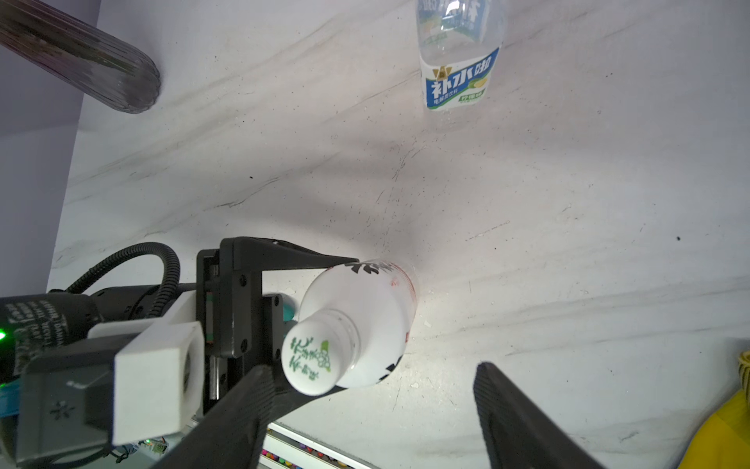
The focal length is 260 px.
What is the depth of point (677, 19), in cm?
28.5
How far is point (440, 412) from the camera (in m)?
0.33
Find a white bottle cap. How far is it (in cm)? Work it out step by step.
Position in the image: (321, 342)
Opposite edges: (293, 327), (344, 373)
Size in pixels = sqrt((344 - 293)^2 + (373 - 327)^2) = 69 px
Real size: about 3.0 cm
Distance = focal length * real size / size in pixels = 260 * 3.0 / 69 = 11.3 cm
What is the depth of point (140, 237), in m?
0.45
